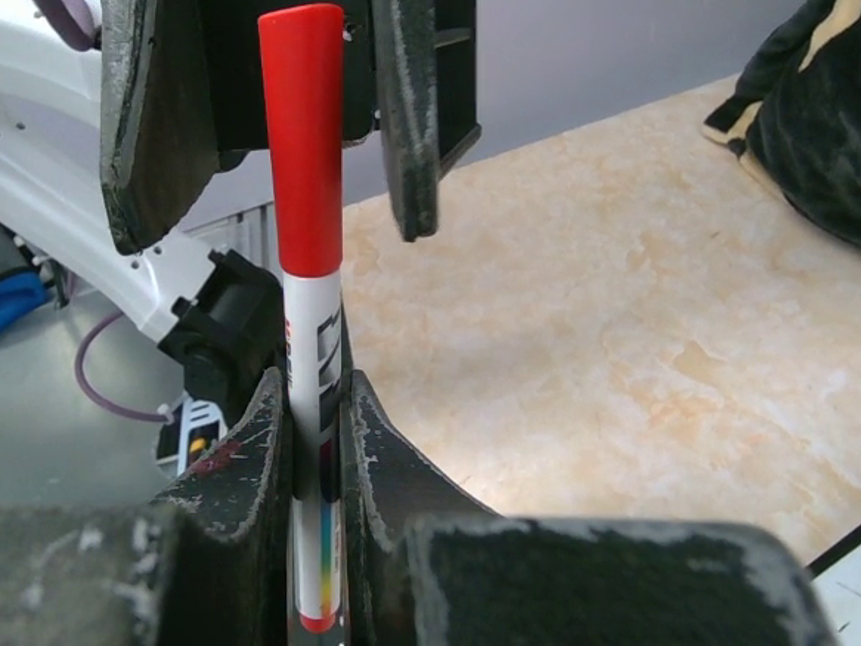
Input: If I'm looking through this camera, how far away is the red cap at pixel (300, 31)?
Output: about 89 millimetres
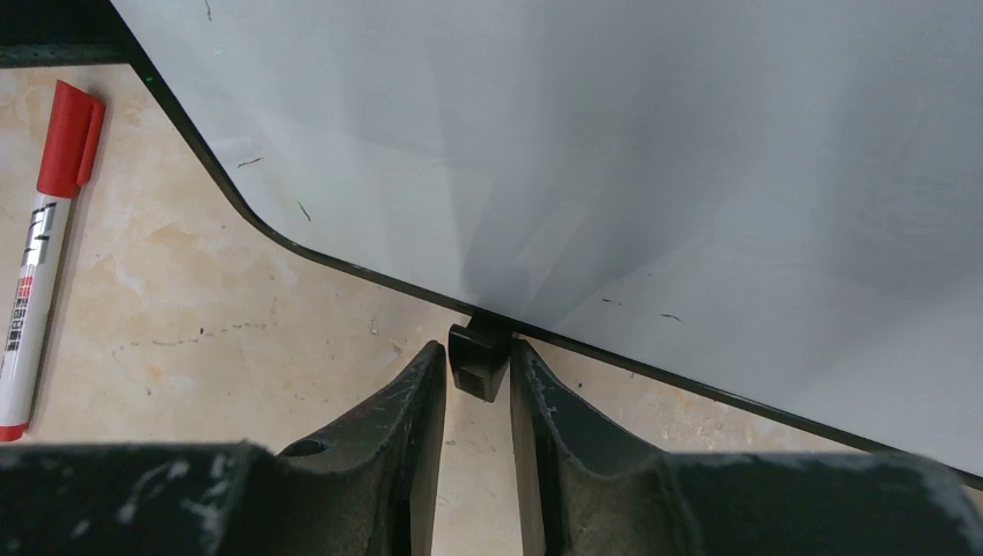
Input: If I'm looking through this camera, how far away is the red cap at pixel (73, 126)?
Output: about 183 millimetres
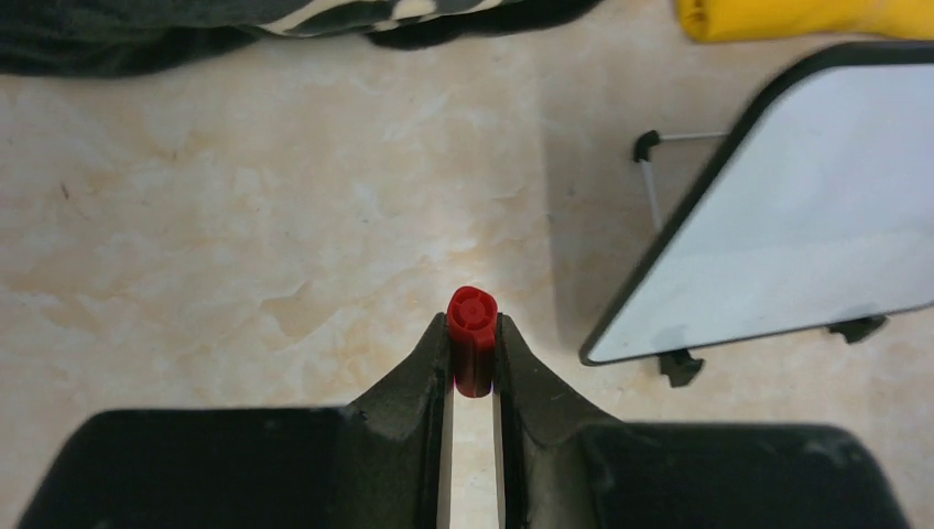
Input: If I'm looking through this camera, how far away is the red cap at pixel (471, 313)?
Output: about 121 millimetres
